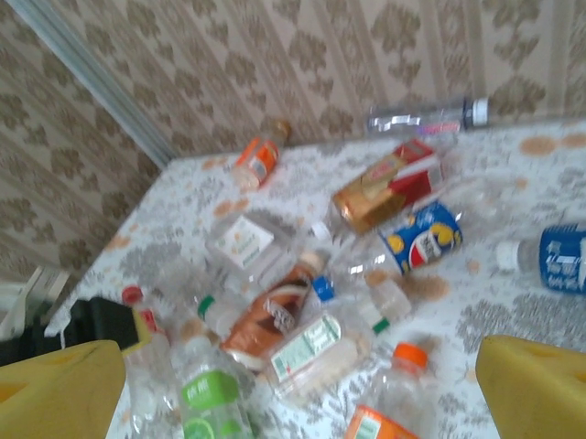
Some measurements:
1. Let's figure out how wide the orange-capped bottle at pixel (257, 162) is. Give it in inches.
roughly 2.4 in
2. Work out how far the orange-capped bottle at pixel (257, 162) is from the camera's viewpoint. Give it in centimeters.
roughly 62.9 cm
